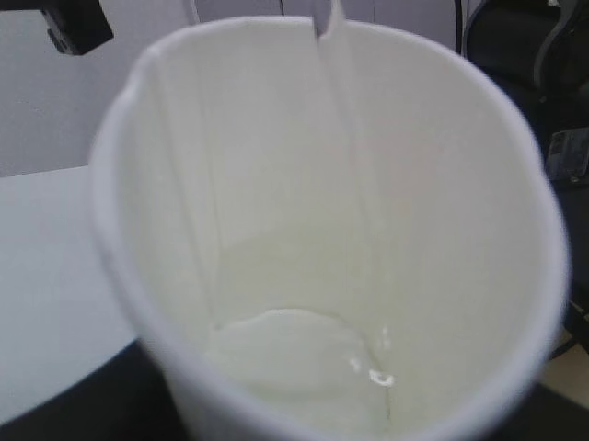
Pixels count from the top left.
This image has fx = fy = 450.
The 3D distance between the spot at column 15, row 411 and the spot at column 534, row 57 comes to 463 mm.
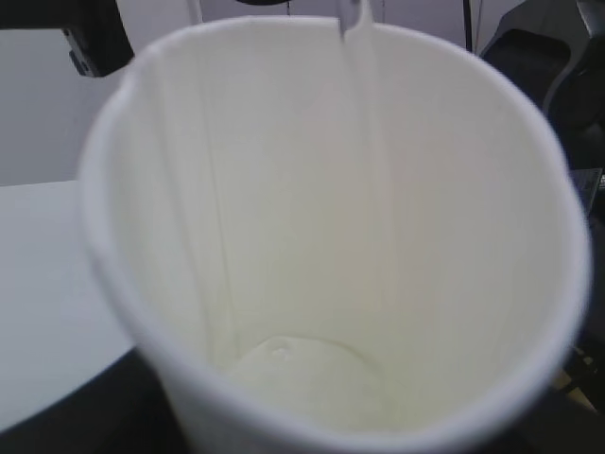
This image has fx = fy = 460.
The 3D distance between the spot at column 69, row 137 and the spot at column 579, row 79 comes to 609 mm.
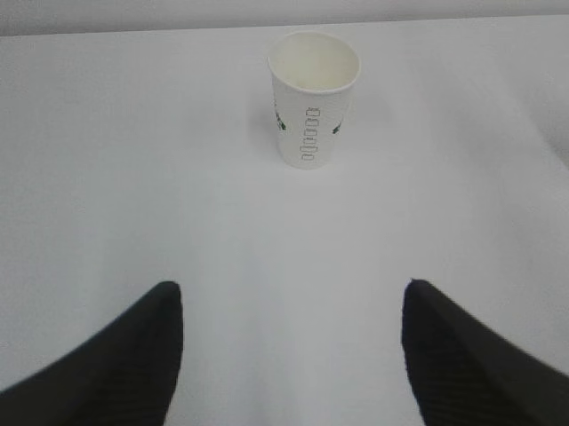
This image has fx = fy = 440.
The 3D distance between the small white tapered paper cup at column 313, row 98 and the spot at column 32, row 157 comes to 309 mm.
